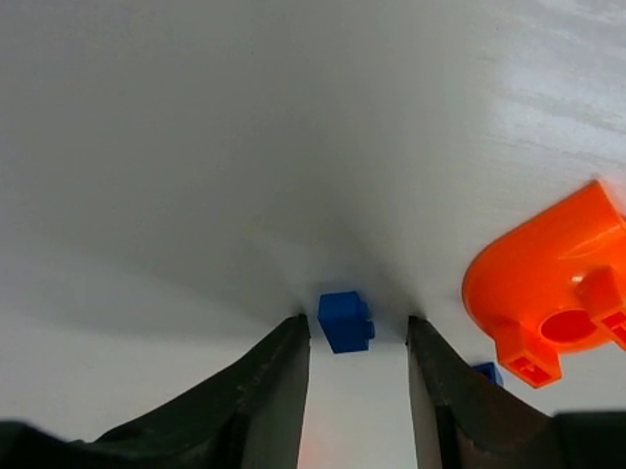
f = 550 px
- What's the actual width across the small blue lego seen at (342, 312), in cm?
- My estimate is 1.2 cm.
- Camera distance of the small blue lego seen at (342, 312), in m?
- About 0.137 m.
